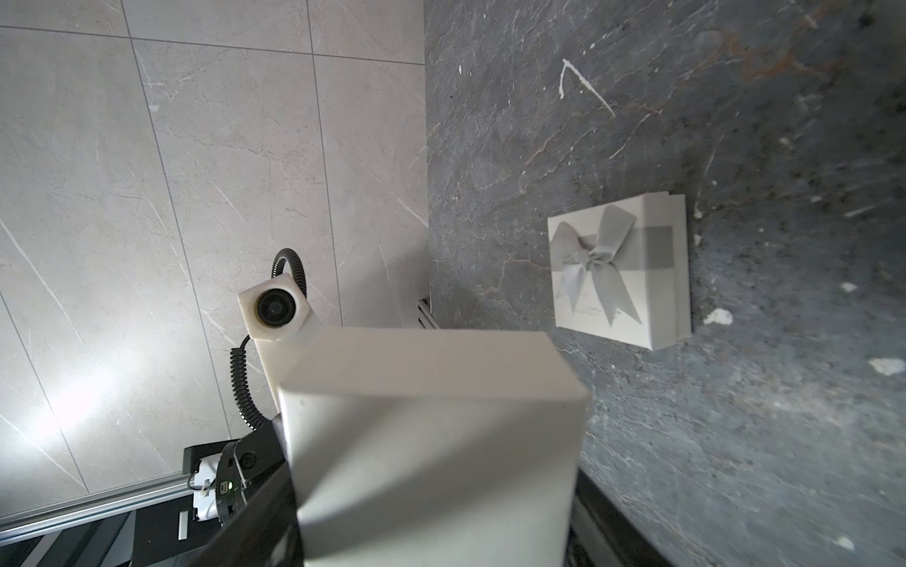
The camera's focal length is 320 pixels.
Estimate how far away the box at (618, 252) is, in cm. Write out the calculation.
Actual size ≈ 7.4 cm
Opposite edges: (615, 202), (624, 342)
Apparent size = sqrt((624 - 615)^2 + (342 - 202)^2) = 140 px
Depth = focal length * actual size / apparent size = 320 * 7.4 / 140 = 16.9 cm
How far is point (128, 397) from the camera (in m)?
0.60
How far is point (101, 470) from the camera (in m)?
0.63
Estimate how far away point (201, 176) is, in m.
0.55
